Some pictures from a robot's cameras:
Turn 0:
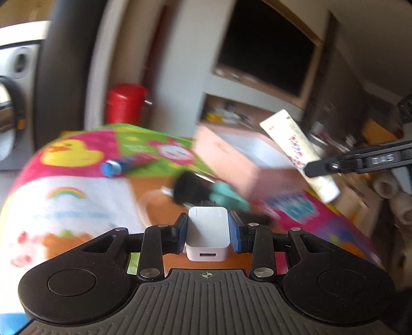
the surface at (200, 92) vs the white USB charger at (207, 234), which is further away The surface at (200, 92) is deeper.
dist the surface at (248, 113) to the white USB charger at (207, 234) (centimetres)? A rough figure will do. Approximately 286 cm.
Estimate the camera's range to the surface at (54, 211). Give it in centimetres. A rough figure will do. Around 18 cm.
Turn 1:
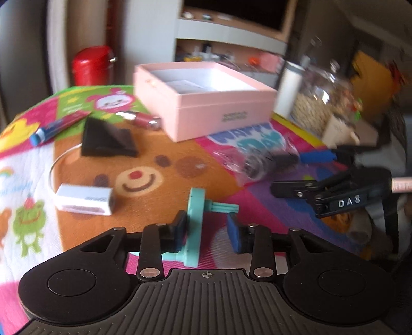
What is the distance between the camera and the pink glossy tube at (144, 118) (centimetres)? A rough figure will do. Somewhere near 27 cm.
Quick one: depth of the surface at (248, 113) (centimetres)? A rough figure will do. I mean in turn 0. Looks like 277 cm.
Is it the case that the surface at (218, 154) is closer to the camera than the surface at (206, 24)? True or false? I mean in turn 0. True
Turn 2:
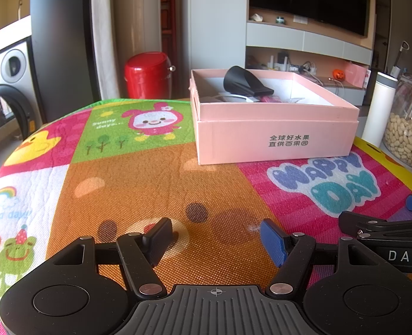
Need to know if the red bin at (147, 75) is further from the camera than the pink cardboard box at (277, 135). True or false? True
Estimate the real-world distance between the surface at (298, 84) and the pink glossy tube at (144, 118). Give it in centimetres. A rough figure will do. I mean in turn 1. Estimated: 60 cm.
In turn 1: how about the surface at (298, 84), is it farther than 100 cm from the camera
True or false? False
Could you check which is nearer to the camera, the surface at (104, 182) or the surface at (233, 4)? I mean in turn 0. Pretty sure it's the surface at (104, 182).
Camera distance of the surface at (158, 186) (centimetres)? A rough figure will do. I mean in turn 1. Close to 20 cm.
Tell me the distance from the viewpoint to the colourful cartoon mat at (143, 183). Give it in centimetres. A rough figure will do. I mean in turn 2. 22 cm from the camera.
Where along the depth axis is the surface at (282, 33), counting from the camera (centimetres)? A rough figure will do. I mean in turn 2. Maybe 167 cm.
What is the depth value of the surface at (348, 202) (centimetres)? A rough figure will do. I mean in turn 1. Maybe 12 cm.
